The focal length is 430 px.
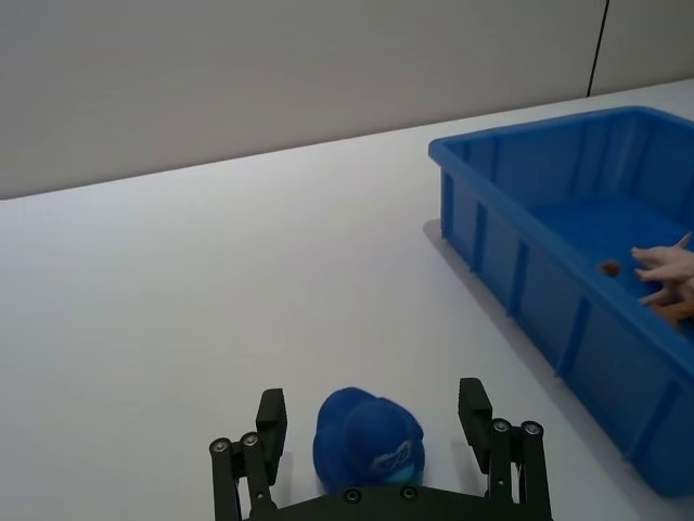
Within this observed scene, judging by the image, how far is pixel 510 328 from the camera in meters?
0.24

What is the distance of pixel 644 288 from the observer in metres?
0.25

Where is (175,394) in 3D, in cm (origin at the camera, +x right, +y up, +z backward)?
(-9.0, -7.2, -21.9)

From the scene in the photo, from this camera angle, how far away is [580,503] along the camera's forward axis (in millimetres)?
164

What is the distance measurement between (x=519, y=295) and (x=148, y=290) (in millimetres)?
239

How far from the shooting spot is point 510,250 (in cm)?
22.8

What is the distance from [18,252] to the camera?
1.124 feet

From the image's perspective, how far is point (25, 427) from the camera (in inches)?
8.22

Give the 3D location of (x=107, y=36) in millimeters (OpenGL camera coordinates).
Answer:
(-231, 209, -406)

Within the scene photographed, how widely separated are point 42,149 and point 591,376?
520 millimetres

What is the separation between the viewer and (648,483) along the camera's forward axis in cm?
16.9

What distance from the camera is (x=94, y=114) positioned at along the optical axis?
0.44 metres

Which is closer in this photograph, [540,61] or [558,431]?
[558,431]

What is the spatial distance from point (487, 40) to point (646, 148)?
27.1 cm

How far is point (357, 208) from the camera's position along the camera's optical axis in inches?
14.54

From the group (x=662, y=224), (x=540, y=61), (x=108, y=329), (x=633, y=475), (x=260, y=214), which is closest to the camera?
(x=633, y=475)

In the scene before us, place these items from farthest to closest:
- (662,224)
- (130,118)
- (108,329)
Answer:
(130,118) > (662,224) > (108,329)

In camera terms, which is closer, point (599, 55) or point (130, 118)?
point (130, 118)

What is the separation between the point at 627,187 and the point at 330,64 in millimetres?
322

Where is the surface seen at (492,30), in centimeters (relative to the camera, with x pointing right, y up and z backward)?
(17.2, 26.6, -50.5)

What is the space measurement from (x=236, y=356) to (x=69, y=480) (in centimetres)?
9.0

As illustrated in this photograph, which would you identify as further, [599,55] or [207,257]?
[599,55]

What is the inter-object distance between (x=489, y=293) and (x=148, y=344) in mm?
209
